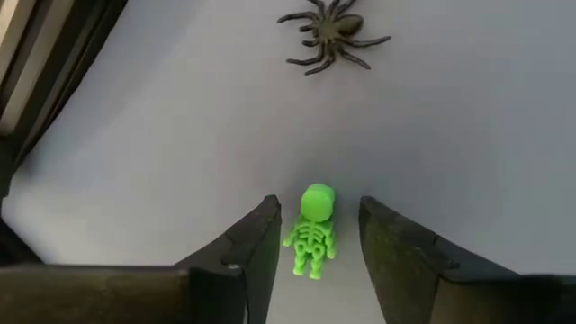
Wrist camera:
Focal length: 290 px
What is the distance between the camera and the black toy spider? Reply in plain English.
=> I'd say 8.7 cm.
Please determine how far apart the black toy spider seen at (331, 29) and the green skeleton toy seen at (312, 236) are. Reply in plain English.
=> 6.7 cm
